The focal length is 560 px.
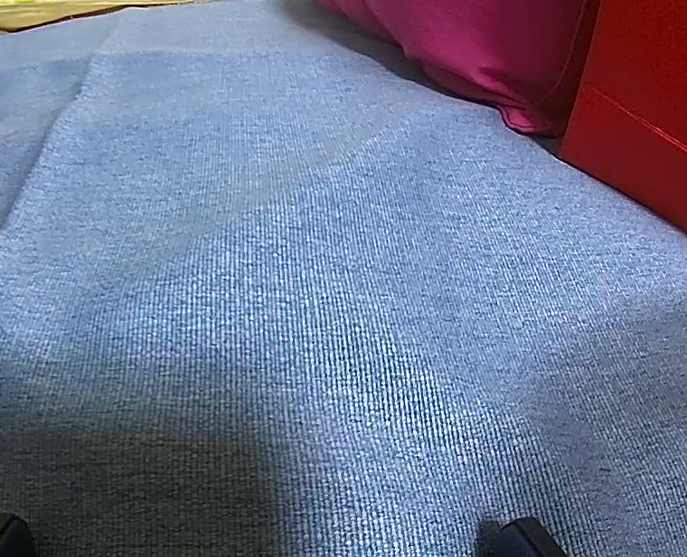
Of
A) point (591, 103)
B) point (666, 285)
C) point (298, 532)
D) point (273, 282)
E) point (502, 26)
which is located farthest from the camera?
point (502, 26)

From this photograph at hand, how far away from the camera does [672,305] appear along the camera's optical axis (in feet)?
0.552

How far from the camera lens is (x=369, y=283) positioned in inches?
6.21

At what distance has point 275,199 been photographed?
185mm

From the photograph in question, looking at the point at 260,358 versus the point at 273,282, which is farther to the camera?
the point at 273,282

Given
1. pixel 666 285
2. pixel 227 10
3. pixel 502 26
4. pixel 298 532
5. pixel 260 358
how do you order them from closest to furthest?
pixel 298 532
pixel 260 358
pixel 666 285
pixel 502 26
pixel 227 10

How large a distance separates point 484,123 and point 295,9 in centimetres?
28.8

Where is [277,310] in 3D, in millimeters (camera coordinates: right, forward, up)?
(-17, 146, -8)

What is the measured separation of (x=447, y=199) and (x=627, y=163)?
8.8cm

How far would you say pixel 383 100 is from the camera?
0.262 metres

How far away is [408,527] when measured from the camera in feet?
0.343

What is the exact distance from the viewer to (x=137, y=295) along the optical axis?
0.144 meters

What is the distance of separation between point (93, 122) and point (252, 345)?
0.157 metres

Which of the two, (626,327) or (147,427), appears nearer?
(147,427)

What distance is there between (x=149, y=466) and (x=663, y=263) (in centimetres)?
18.7

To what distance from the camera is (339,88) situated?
274mm

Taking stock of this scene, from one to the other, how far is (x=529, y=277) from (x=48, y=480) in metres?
0.146

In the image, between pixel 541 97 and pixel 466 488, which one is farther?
pixel 541 97

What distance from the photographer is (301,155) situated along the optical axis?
0.210 metres

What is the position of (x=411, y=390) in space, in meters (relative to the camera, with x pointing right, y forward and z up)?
(0.017, 0.132, -0.027)

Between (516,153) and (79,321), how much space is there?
0.613 feet

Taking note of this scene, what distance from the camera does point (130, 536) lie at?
3.76 inches

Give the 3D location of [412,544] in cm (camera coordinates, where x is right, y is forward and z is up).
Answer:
(1.5, 10.1, -5.2)
